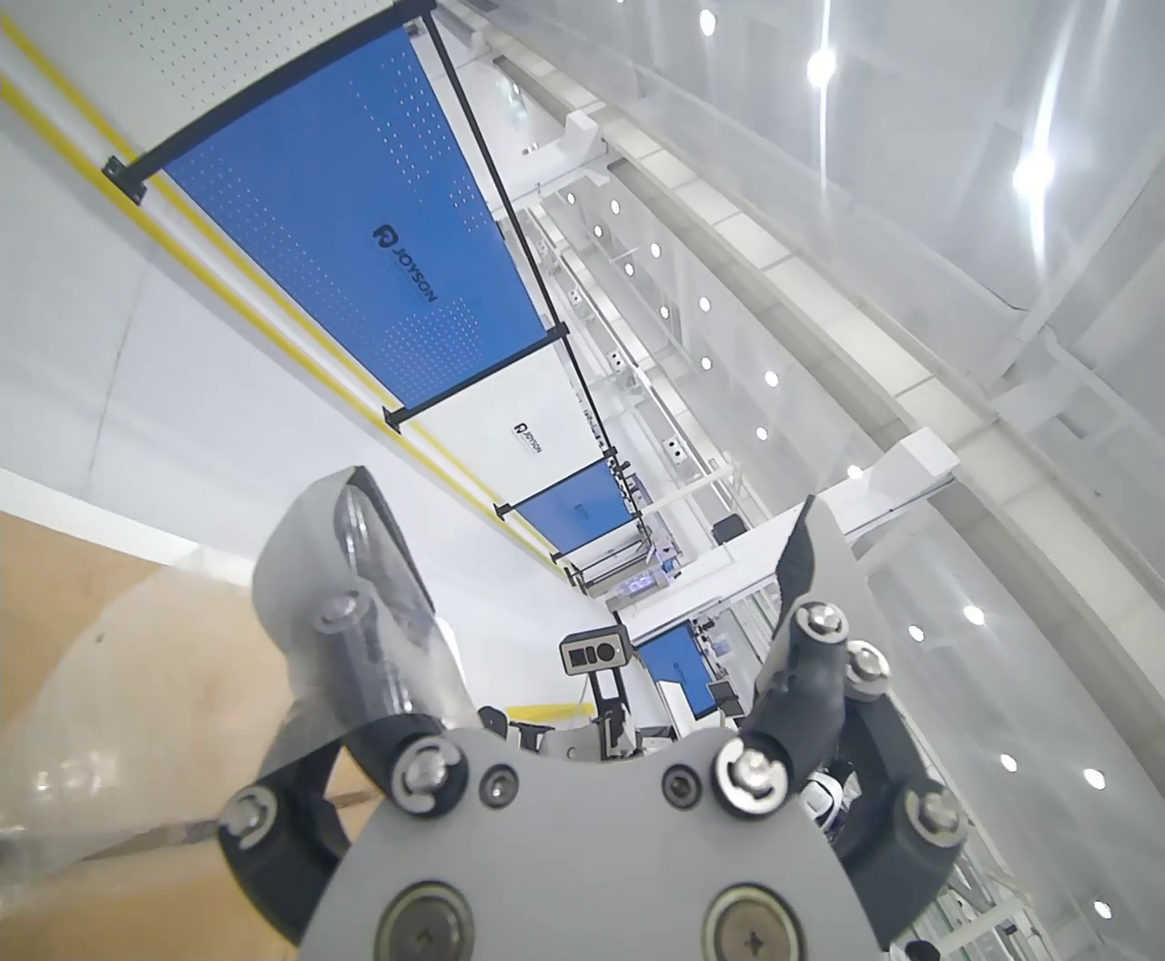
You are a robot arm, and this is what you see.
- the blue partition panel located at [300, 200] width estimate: 0.94 m
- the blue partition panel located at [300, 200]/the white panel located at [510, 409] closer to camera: the blue partition panel
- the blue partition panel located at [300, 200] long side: 1.40 m
